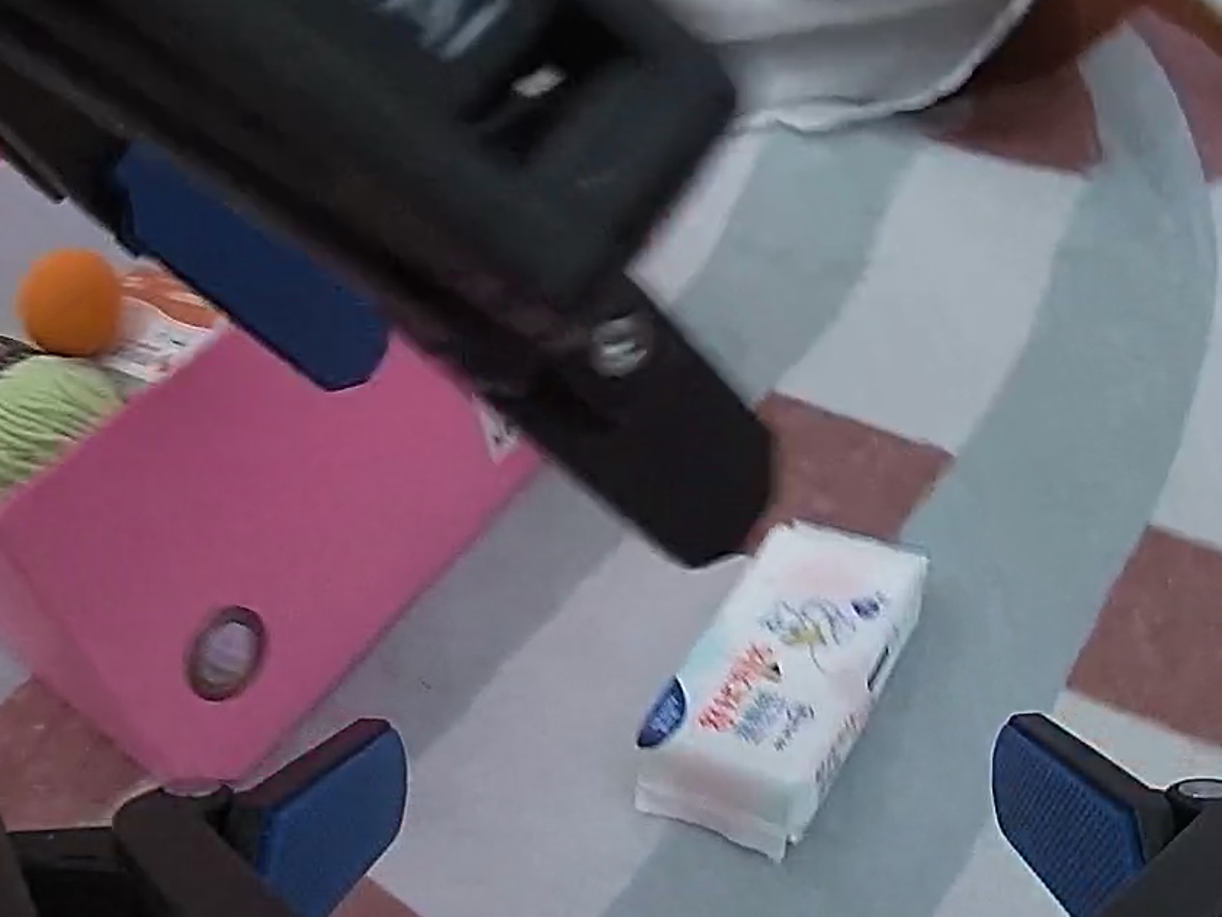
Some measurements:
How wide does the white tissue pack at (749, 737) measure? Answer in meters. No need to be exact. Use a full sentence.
The width of the white tissue pack at (749, 737) is 0.05 m.
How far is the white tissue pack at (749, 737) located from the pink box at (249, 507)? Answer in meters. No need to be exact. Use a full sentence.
A straight line from the white tissue pack at (749, 737) to the pink box at (249, 507) would be 0.13 m long.
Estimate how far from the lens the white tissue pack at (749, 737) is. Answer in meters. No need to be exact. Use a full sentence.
The estimated depth of the white tissue pack at (749, 737) from the camera is 0.24 m.
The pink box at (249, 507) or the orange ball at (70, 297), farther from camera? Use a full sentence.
Of the pink box at (249, 507) and the orange ball at (70, 297), the one farther from the camera is the orange ball.
